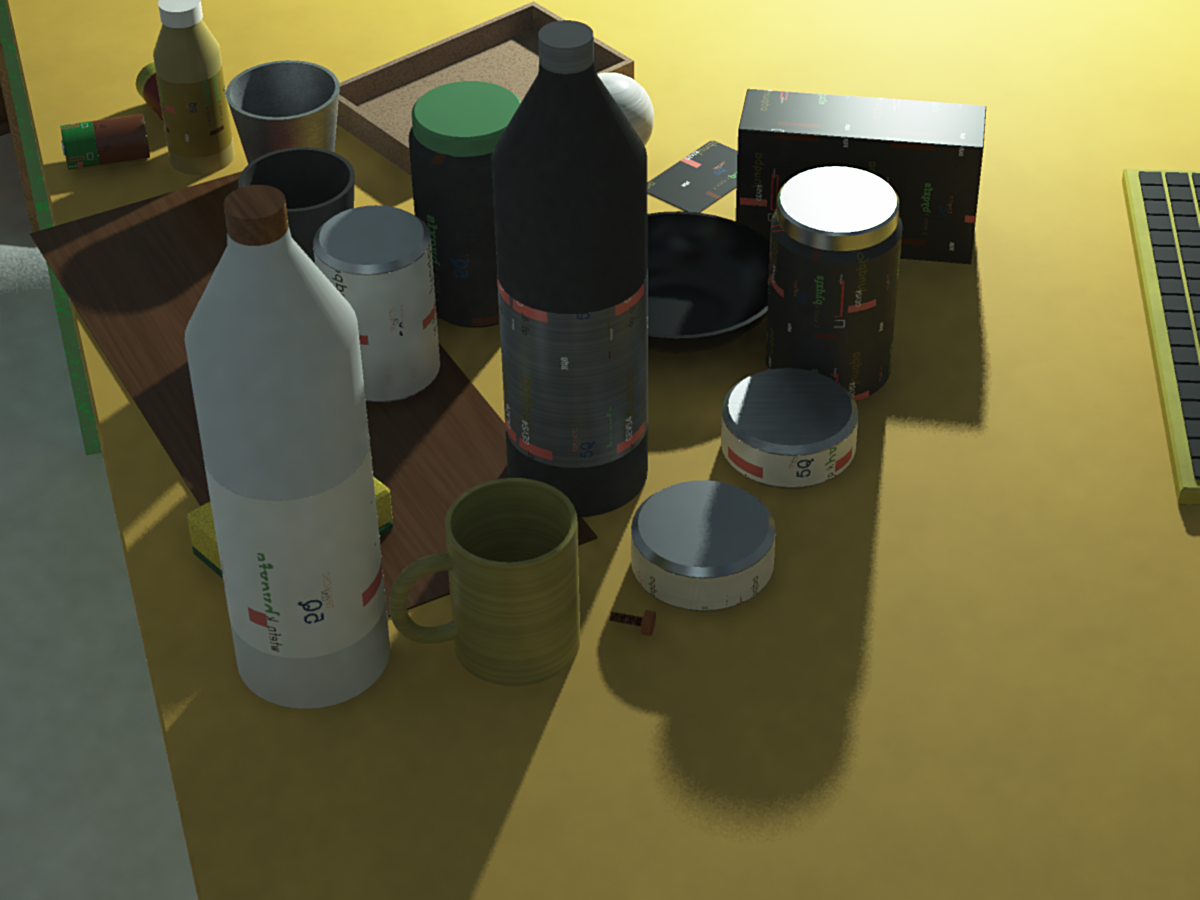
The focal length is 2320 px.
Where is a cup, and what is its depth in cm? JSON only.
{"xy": [284, 107], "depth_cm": 171.1}
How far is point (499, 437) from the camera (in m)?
1.48
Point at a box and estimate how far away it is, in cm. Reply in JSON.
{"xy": [877, 144], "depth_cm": 157.2}
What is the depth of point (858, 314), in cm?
145.3
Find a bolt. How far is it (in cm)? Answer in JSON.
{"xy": [637, 620], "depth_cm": 134.2}
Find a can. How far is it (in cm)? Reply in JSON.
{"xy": [702, 545], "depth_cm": 135.2}
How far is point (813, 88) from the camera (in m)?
1.80
